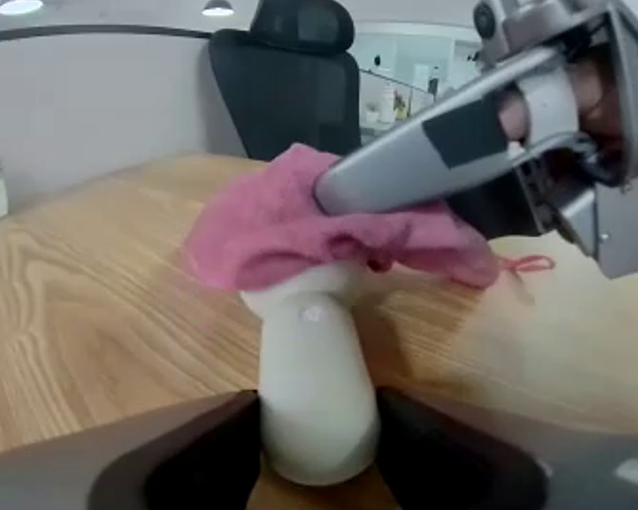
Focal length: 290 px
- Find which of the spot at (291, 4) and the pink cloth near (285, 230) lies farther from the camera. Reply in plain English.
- the spot at (291, 4)
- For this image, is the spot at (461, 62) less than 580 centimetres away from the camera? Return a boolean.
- True
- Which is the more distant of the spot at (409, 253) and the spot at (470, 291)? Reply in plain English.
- The spot at (470, 291).
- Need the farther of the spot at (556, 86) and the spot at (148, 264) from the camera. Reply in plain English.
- The spot at (148, 264) sits farther back.
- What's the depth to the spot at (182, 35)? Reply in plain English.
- Looks like 46.3 centimetres.
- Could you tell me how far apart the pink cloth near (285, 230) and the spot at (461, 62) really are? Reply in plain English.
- It's about 548.0 centimetres.
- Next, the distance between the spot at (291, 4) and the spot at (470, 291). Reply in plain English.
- The distance is about 78.6 centimetres.
